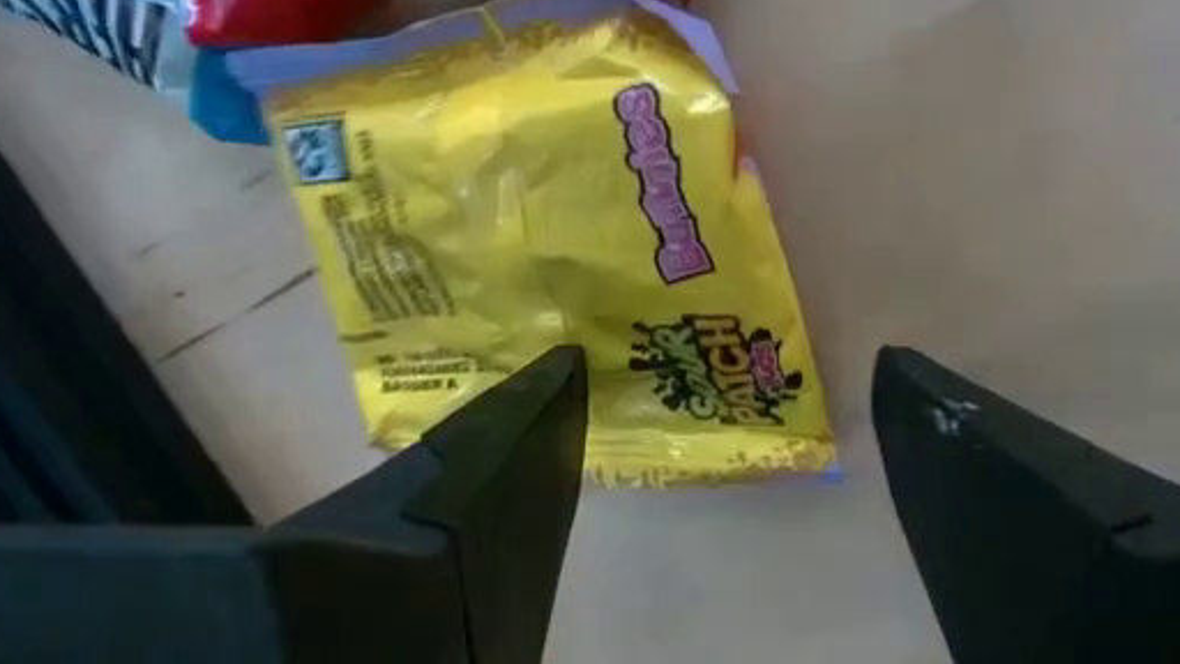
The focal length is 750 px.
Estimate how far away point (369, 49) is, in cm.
9.6
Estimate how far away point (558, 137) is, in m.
0.09
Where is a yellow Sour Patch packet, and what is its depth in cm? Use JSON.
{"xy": [545, 238], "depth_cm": 9.5}
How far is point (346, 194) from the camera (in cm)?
10.1
